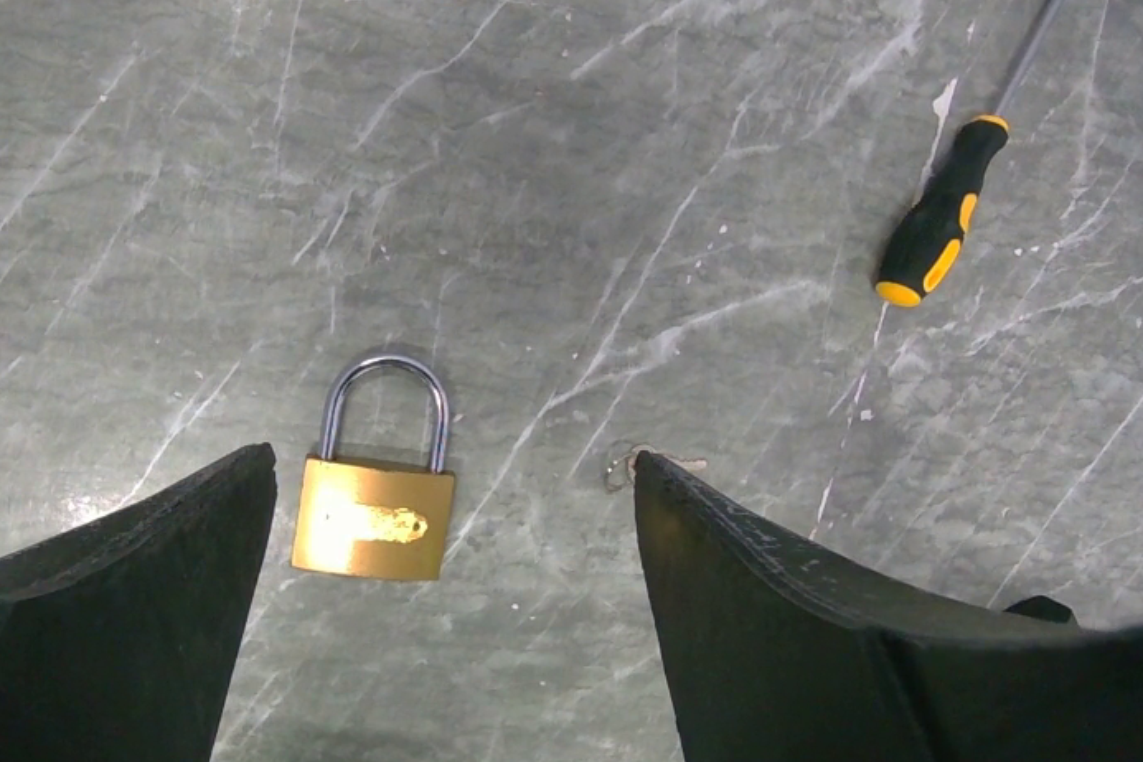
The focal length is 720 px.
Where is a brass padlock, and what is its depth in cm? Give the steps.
Pixel: (373, 507)
Opposite edges: (365, 576), (396, 356)
Size in pixels = sqrt((396 - 365)^2 + (576 - 356)^2) = 222 px
Physical size: about 9.9 cm
Distance from the camera = focal length * physical size / size in pixels = 720 * 9.9 / 222 = 32.1 cm
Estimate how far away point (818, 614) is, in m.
0.07
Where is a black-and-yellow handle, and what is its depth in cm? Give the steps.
Pixel: (927, 239)
Opposite edges: (888, 301), (1005, 121)
Size in pixels = sqrt((1005 - 888)^2 + (301 - 121)^2) = 215 px
Physical size: about 10.5 cm
Distance from the camera = focal length * physical size / size in pixels = 720 * 10.5 / 215 = 35.2 cm
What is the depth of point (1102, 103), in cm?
37.6
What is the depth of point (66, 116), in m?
0.28
